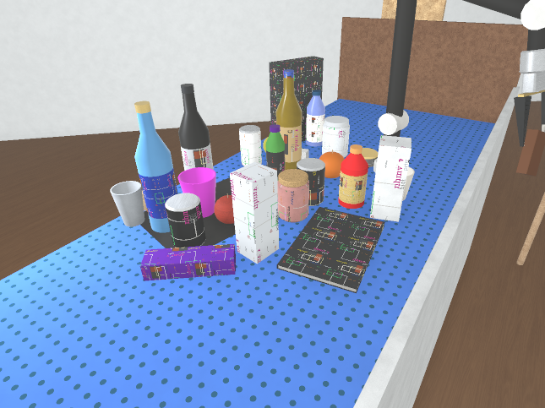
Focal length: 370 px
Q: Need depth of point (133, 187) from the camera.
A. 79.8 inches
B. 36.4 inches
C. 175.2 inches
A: B. 36.4 inches
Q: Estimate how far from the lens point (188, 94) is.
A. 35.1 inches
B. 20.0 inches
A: A. 35.1 inches
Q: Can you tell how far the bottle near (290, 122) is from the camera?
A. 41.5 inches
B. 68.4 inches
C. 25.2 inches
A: A. 41.5 inches
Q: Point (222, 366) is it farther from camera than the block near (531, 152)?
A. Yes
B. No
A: B. No
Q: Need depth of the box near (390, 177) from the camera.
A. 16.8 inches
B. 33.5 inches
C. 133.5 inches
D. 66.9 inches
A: B. 33.5 inches
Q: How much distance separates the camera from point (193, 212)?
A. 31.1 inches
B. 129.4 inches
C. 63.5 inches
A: A. 31.1 inches
